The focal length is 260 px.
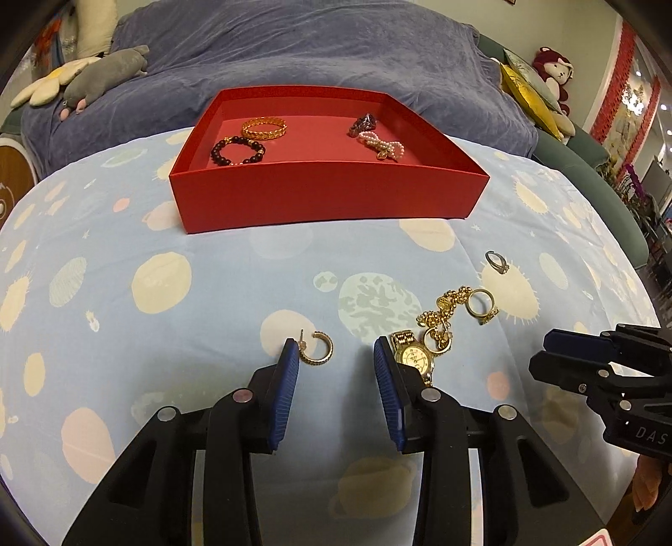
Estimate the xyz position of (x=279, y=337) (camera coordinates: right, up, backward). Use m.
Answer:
(-0.030, -0.028, -0.130)

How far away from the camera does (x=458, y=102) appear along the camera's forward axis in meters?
0.72

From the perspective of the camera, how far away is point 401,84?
0.68 metres

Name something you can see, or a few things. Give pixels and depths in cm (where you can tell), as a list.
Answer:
- gold bangle (263, 128)
- dark bead bracelet (237, 152)
- pale blue sheet (125, 235): 15.1 cm
- red box (327, 198): 16.8 cm
- gold hoop earring (316, 350)

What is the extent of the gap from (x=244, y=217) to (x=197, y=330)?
3.18 inches

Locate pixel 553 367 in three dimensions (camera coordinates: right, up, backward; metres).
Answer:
(0.119, -0.047, -0.102)

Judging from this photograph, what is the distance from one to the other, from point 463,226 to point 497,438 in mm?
196

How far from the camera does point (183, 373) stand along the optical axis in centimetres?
10.9

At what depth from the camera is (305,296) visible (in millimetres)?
147

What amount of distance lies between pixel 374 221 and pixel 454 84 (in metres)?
1.14

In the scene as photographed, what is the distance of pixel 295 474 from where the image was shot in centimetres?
9.1

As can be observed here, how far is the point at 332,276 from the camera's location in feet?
0.52

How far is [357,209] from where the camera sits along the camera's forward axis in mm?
183

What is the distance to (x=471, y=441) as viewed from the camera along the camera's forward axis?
2.49 inches

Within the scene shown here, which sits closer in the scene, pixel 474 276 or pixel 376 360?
pixel 376 360

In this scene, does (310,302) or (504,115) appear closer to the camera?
(310,302)

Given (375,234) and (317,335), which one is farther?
(375,234)

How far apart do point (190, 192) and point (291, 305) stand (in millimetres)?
94
